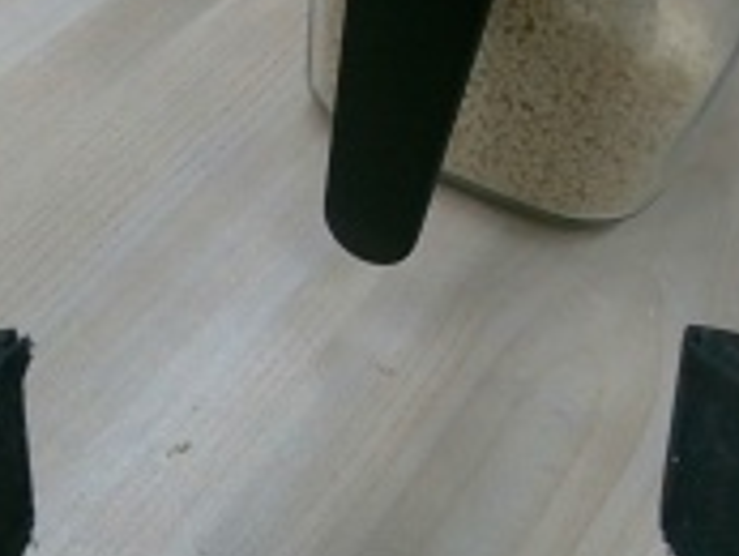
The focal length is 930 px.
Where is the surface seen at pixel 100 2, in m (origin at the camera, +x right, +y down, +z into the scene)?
(-0.060, -0.061, 0.203)

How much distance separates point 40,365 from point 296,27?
95 millimetres

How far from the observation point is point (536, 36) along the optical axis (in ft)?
0.477

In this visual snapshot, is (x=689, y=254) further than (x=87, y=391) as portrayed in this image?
Yes

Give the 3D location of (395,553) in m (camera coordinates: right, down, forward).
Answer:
(0.004, 0.041, 0.138)

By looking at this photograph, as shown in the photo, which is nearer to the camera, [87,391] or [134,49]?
[87,391]

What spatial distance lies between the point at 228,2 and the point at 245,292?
0.256 feet

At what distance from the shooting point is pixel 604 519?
0.474 ft

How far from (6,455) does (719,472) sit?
0.069 m

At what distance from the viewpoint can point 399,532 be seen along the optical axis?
0.458ft

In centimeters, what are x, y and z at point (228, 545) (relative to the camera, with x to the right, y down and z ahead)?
(-2.1, 4.0, 13.6)

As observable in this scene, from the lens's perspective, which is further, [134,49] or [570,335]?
[134,49]

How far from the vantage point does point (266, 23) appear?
0.668 feet

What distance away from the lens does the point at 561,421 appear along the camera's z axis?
0.154 m

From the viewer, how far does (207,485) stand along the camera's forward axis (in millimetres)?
141

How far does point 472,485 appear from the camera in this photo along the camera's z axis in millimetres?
146

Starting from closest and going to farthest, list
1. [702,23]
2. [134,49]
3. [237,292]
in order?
[702,23] < [237,292] < [134,49]

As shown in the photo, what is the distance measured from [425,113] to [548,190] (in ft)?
0.164

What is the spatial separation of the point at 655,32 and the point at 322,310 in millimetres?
68

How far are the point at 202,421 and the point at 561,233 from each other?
75mm

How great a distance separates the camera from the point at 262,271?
16.5 centimetres

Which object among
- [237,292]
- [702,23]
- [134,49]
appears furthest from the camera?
[134,49]

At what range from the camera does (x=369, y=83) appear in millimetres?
124
